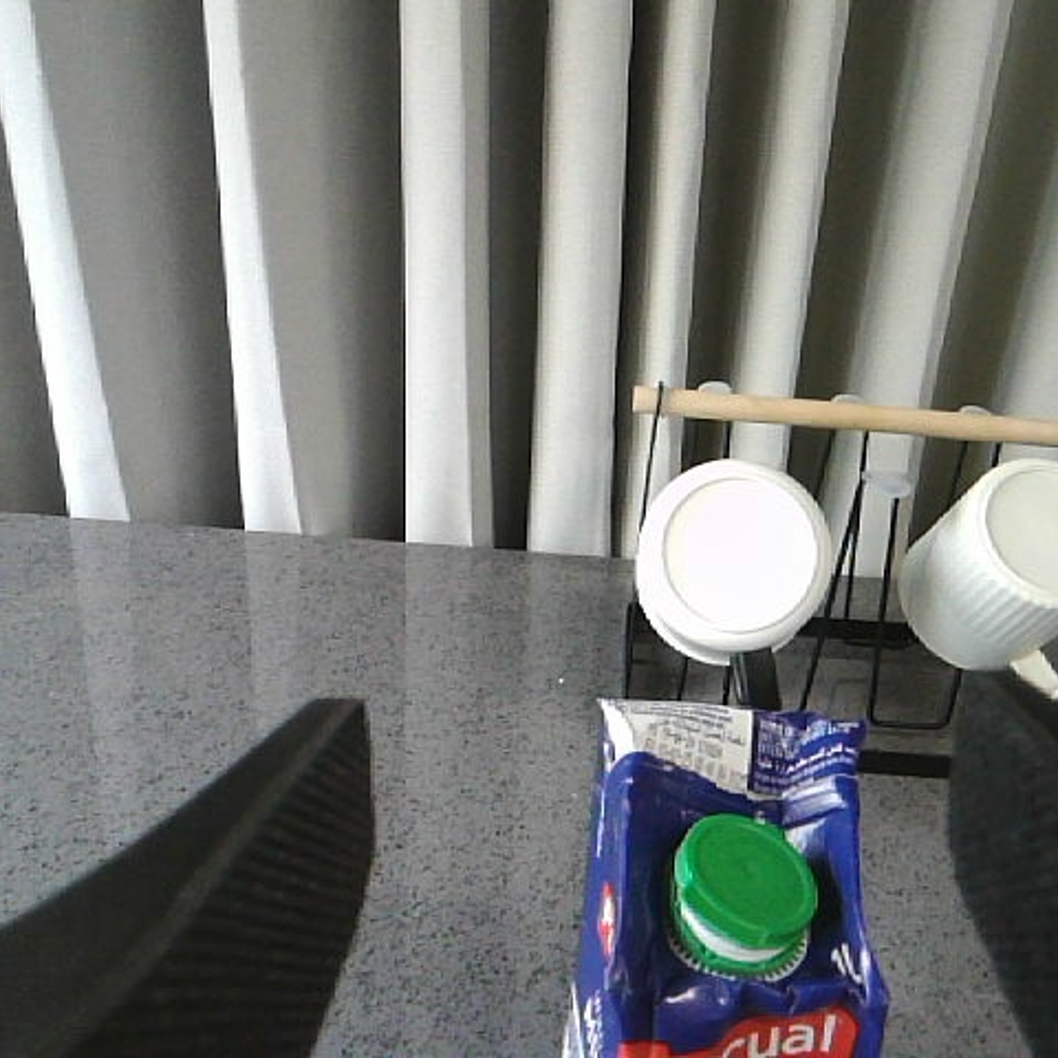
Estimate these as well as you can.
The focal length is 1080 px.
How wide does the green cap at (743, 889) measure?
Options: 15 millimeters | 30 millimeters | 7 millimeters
30 millimeters
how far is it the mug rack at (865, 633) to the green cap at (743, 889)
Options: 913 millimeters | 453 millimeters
453 millimeters
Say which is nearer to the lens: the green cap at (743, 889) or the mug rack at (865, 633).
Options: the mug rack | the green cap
the green cap
